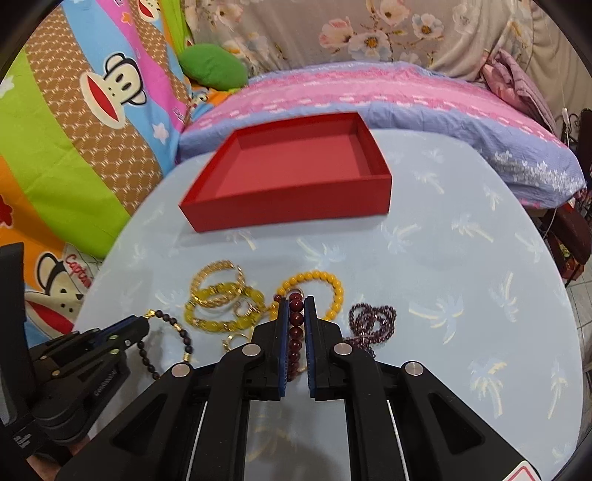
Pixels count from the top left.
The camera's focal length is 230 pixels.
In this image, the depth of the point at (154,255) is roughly 273 mm.
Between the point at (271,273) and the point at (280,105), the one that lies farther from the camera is the point at (280,105).
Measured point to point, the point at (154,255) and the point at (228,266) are 130 mm apart.
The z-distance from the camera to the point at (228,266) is 234 mm.
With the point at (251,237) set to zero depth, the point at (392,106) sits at 144 mm.
